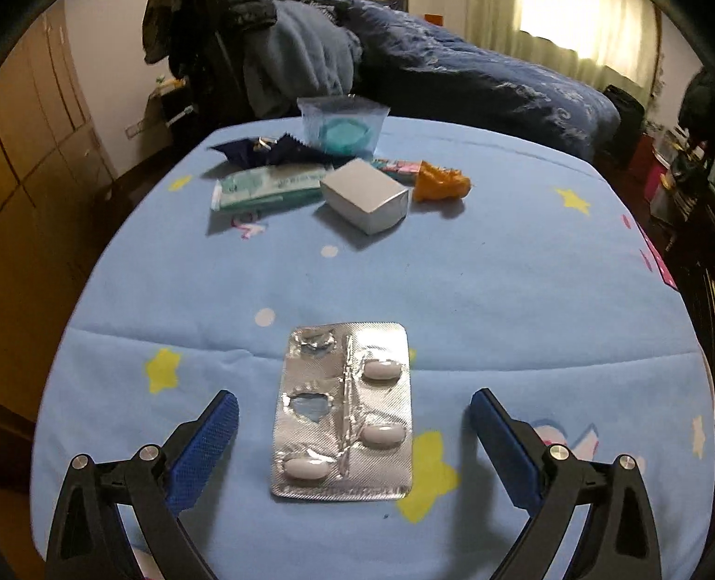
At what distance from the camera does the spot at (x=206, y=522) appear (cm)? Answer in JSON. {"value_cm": 8}
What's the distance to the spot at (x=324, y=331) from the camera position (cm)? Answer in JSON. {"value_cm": 13}
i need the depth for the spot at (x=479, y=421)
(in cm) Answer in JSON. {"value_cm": 10}
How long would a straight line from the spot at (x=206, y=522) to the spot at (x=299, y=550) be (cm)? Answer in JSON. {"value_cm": 4}
